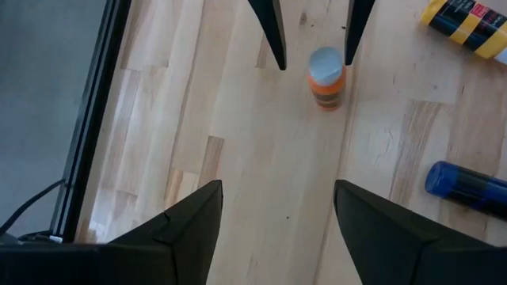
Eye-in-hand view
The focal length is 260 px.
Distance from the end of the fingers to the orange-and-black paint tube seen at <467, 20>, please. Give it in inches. 10.3
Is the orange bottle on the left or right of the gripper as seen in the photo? right
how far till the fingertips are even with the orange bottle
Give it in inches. 4.4
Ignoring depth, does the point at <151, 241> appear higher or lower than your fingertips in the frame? lower
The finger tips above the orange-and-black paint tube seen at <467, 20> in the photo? no
